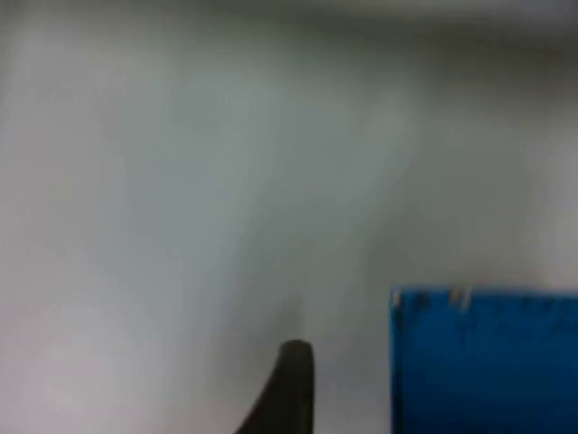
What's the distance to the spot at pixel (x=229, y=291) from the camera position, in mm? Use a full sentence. The distance between the lens and the spot at pixel (x=229, y=291) is 204 mm.
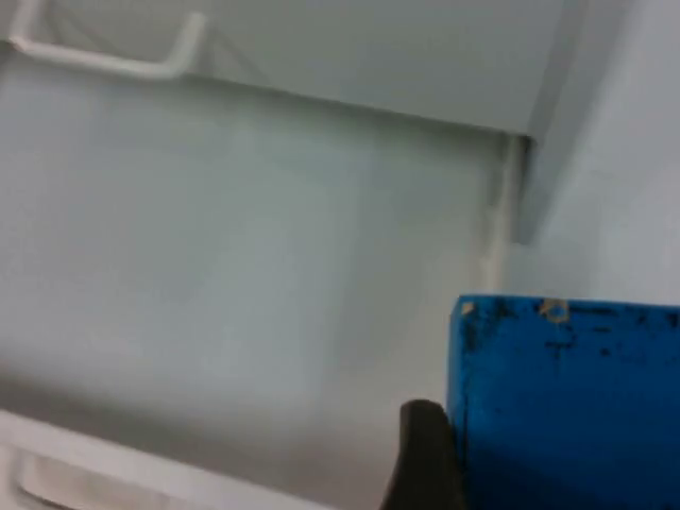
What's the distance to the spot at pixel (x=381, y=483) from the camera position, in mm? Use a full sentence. The distance between the lens and the spot at pixel (x=381, y=483) is 297 mm.
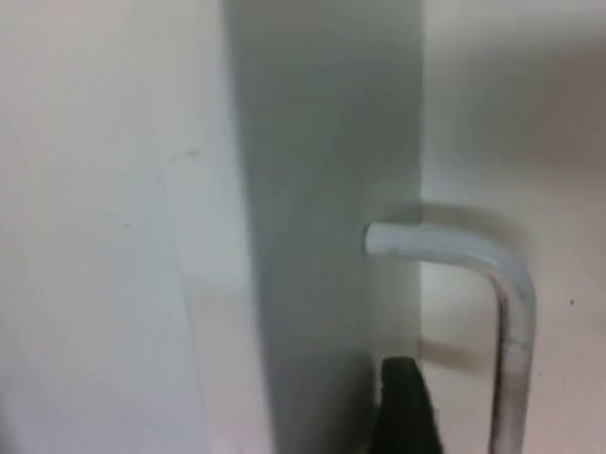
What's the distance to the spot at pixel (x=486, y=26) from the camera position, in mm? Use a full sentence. The distance between the lens and the spot at pixel (x=486, y=26) is 106 mm.
